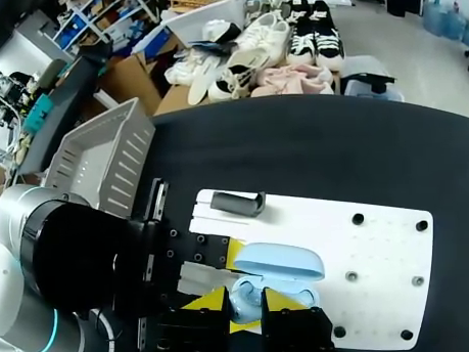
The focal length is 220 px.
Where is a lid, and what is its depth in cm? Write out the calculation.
Pixel: (279, 261)
Endpoints: (236, 256), (323, 265)
Size in pixels = √((323 - 236)² + (265 - 256)²) = 87 px
True size ≈ 4.3 cm
Depth = focal length × true size / size in pixels = 220 × 4.3 / 87 = 10.9 cm
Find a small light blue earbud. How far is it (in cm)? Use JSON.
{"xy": [248, 304], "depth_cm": 10.5}
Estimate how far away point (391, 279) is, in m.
0.18
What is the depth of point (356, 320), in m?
0.18
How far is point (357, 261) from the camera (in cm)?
19.9
